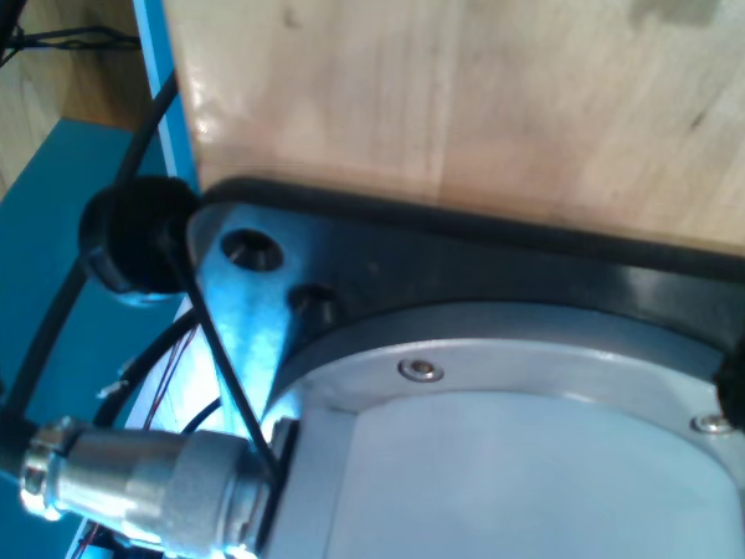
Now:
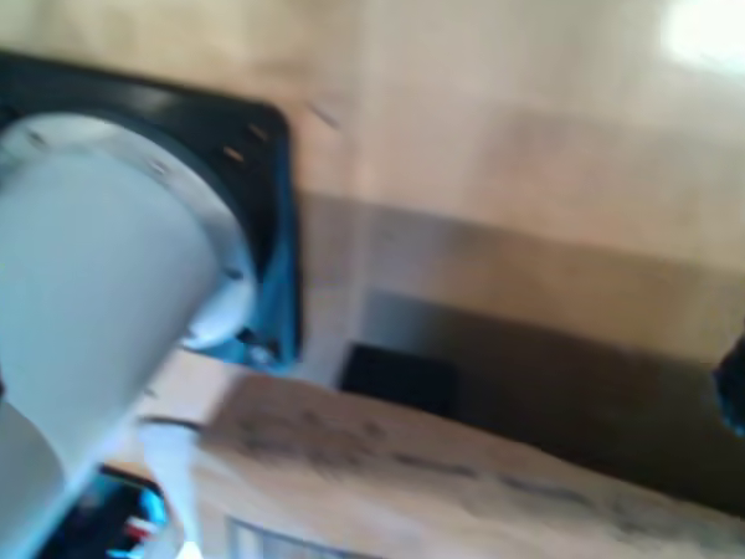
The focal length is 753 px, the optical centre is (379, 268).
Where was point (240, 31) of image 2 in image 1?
out of view
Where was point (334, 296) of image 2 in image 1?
out of view
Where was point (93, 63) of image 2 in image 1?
[584, 230]
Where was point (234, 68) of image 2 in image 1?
out of view
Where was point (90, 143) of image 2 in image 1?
[552, 383]
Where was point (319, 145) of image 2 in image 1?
out of view
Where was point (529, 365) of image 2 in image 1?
out of view
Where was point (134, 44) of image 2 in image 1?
[729, 200]
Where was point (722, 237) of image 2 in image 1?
out of view
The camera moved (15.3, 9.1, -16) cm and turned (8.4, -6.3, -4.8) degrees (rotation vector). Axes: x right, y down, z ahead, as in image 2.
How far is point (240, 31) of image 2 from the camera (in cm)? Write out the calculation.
Match in image 1: out of view, so can't triangulate
Depth by eye ≈ 25.9 cm
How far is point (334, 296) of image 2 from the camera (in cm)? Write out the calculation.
Match in image 1: out of view, so can't triangulate
Depth by eye ≈ 33.8 cm
